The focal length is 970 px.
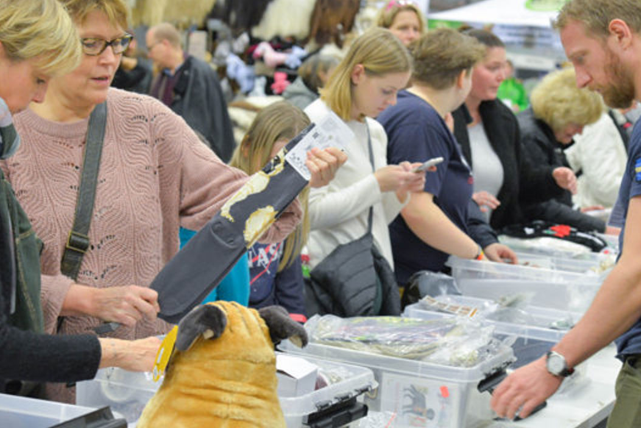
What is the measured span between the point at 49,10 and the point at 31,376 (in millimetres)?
551

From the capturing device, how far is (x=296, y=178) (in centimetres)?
169

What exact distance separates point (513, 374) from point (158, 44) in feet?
12.3

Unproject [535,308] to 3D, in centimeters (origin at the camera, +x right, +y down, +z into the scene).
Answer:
(61, 27, 273)

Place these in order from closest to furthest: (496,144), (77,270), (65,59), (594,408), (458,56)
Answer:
(65,59)
(77,270)
(594,408)
(458,56)
(496,144)

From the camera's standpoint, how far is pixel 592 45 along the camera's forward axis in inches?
75.5

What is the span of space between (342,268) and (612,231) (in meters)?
1.80

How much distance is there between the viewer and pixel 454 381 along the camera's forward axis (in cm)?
200

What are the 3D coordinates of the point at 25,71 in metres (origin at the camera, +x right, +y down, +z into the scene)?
(-0.45, -0.22, 1.48)

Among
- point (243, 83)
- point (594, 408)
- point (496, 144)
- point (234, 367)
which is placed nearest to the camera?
point (234, 367)

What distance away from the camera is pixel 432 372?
2.01m

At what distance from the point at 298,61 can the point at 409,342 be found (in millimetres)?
4198

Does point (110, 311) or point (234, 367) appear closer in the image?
point (234, 367)

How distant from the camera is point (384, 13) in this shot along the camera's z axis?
409 centimetres

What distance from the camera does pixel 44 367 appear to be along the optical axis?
1384 millimetres

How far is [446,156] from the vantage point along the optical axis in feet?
9.81

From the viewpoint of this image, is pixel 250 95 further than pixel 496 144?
Yes

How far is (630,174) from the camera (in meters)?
1.83

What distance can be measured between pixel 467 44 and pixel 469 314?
0.96 m

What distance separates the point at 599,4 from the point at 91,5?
98 centimetres

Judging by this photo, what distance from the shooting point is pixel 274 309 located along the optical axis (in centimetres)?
127

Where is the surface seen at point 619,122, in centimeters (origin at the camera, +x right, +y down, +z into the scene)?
(170, -52, 543)

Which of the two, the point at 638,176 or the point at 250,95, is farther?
the point at 250,95
